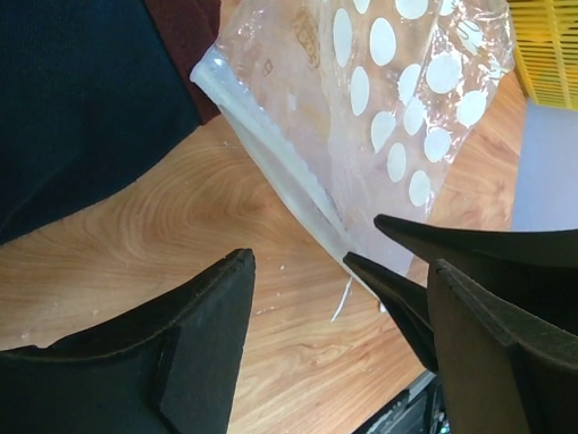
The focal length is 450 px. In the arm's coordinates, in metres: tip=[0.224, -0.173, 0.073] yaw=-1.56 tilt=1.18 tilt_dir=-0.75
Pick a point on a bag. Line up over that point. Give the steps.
Bag: at (358, 63)
Going straight down, the gripper lands at: (199, 238)
Error right in the picture ≈ 0.115 m
Error up in the picture ≈ 0.089 m
Picture right, in the arm's axes = (cos(yaw), sin(yaw)) = (cos(-1.56), sin(-1.56)) = (0.011, -1.000)
Picture up, in the arm's axes = (-sin(yaw), cos(yaw)) = (1.000, 0.011)
Move = error right × picture right + error up × picture up = 0.115 × (0.011, -1.000) + 0.089 × (1.000, 0.011) = (0.090, -0.114) m
New position = tip + move = (0.224, -0.173) + (0.090, -0.114) = (0.314, -0.287) m
Distance to move = √(0.090² + (-0.114)²) = 0.145 m
Lined up to begin with (within 0.02 m)? 0.145 ≥ 0.02, so no
